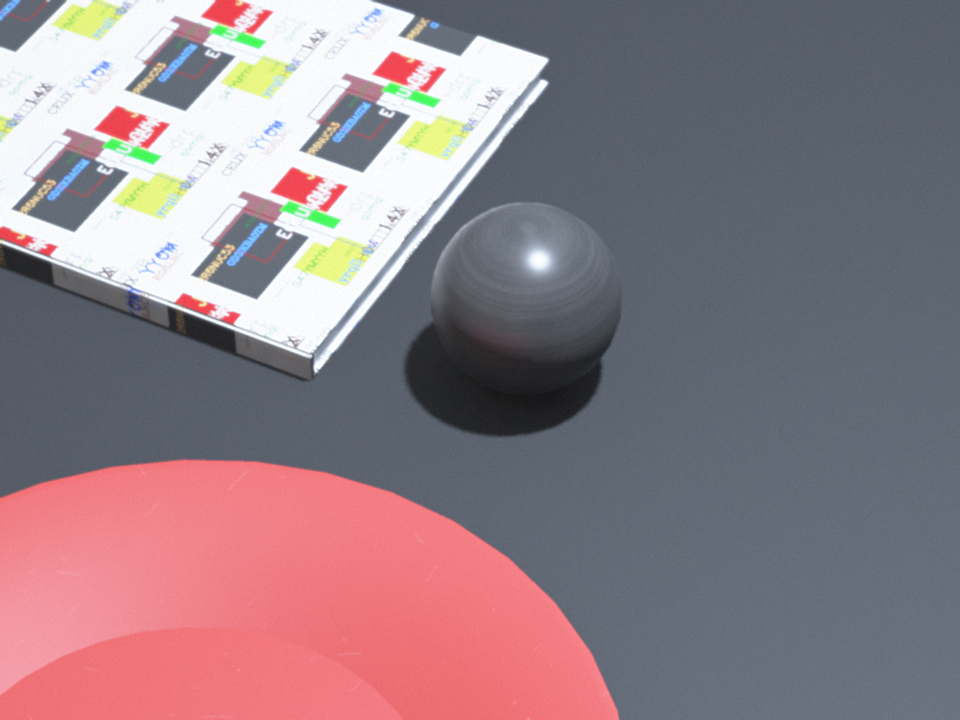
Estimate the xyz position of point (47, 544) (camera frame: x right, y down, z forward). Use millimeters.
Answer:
(-121, 52, 870)

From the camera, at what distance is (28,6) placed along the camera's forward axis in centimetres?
104.8

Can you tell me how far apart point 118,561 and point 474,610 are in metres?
0.102

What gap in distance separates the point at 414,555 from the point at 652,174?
19.4cm

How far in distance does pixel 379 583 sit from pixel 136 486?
0.077 m

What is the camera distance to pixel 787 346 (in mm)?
945

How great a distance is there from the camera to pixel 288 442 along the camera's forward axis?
91.7cm

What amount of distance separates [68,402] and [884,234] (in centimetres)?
26.2

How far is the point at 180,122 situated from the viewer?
1.005 metres

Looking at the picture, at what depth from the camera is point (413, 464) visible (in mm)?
911

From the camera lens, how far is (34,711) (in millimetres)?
840

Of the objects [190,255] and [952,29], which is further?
[952,29]

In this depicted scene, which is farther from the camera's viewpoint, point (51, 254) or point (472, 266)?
point (51, 254)

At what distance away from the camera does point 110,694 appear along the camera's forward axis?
844 millimetres

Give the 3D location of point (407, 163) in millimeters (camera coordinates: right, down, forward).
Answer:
(-23, -63, 990)

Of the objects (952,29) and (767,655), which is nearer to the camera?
(767,655)

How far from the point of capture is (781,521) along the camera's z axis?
894 mm

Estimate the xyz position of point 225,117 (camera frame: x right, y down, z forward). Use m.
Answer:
(-0.083, -0.079, 1.007)

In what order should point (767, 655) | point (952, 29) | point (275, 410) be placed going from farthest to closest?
point (952, 29) > point (275, 410) > point (767, 655)

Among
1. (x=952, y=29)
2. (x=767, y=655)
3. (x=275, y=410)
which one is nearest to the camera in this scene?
(x=767, y=655)

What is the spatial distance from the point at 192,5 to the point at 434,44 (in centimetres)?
8.5

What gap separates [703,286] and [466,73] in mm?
118

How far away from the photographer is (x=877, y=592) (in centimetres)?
87.5
